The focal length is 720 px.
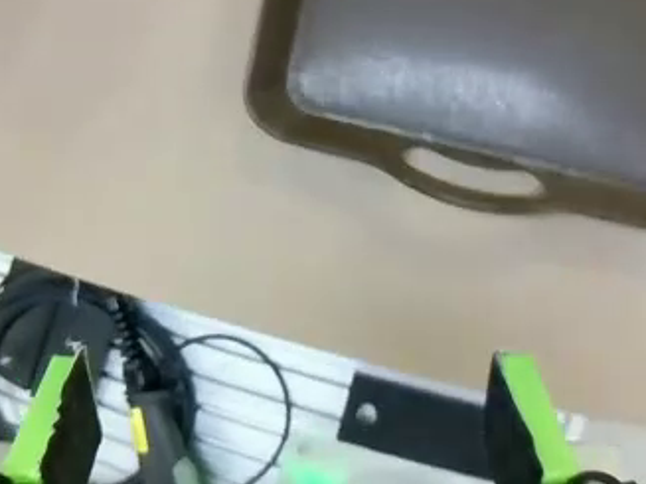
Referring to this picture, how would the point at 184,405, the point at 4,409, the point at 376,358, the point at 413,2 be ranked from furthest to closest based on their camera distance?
the point at 4,409
the point at 184,405
the point at 376,358
the point at 413,2

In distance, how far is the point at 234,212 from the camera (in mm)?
455

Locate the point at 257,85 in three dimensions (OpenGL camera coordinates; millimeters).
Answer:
(-39, 93, -419)

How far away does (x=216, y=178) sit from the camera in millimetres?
455

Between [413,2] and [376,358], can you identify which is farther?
[376,358]

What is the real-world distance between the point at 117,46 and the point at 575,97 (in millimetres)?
300

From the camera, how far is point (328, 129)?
0.426 metres

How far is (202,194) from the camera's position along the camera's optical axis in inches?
18.01

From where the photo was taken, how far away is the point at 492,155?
42.1 centimetres

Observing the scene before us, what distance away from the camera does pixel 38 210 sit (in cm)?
47.9

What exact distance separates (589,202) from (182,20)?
281mm

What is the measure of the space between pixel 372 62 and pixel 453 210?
0.103m

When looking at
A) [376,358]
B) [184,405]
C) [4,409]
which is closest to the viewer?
[376,358]

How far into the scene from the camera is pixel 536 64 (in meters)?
0.410

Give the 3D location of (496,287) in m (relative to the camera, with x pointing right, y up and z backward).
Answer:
(0.107, -0.029, -0.433)

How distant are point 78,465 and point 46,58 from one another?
404 mm

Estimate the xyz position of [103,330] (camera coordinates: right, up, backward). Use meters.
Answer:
(-0.194, -0.082, -0.616)

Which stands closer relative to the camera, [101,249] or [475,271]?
[475,271]

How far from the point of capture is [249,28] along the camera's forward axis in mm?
442

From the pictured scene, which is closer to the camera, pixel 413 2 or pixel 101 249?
pixel 413 2

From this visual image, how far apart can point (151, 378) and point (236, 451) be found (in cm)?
10.4

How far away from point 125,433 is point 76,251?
0.791ft

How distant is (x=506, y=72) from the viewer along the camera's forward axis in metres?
0.414
